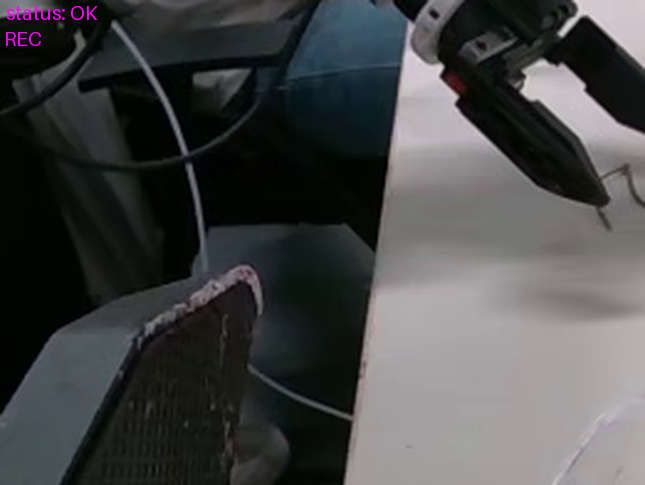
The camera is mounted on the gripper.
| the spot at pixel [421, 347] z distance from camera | 43.2 cm |
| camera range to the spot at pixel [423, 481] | 38.3 cm |
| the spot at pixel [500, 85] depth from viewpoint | 41.9 cm |
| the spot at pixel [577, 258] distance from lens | 43.8 cm |
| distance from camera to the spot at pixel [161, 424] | 7.9 cm |
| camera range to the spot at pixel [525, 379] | 40.1 cm |
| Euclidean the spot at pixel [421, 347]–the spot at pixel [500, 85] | 12.1 cm |
